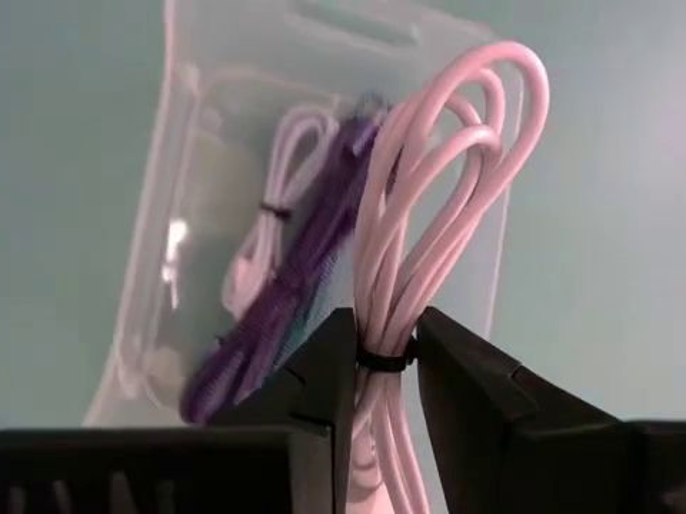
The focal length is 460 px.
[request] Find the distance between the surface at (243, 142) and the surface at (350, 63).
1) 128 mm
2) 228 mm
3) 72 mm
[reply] 3)
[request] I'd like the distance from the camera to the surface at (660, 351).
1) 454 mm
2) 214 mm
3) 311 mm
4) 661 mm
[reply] 3)
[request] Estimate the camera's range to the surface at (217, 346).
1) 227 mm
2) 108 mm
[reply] 1)
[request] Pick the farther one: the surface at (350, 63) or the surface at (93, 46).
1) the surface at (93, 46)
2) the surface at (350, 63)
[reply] 2)
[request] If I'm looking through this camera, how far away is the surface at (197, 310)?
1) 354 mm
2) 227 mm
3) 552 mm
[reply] 2)
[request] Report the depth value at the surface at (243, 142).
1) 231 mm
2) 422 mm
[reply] 1)
